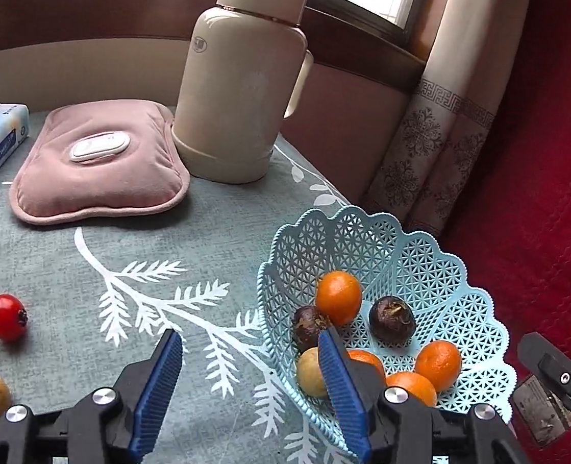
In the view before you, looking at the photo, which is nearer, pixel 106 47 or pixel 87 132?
pixel 87 132

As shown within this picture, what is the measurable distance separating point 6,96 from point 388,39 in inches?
36.63

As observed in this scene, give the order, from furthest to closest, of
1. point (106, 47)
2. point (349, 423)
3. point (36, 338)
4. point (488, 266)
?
point (488, 266) → point (106, 47) → point (36, 338) → point (349, 423)

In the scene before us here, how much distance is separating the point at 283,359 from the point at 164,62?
500 millimetres

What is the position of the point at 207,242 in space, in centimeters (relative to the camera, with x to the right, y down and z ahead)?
(-6.4, 0.9, 25.5)

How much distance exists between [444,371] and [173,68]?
1.834ft

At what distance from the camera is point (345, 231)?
0.265m

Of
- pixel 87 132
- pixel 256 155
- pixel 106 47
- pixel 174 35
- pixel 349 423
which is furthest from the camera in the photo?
pixel 174 35

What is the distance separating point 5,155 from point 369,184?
0.936 m

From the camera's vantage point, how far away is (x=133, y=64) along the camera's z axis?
0.420 meters

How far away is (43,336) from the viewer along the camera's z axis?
0.473ft

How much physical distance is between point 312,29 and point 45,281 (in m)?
0.620

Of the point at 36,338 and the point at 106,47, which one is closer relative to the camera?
the point at 36,338

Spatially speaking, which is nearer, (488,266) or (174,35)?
(174,35)

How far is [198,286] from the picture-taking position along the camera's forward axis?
0.218 m

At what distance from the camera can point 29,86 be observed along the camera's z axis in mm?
334

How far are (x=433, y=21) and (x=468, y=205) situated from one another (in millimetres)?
573

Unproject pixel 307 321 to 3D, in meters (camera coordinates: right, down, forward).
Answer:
(0.014, 0.055, 0.187)

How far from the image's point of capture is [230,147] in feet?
1.046

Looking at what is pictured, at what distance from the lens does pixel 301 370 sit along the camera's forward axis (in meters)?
0.160

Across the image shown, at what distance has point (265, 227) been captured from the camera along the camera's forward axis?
11.58 inches

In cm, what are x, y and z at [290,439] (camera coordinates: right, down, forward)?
(0.6, 12.0, 15.5)

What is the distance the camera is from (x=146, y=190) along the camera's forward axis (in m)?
0.240
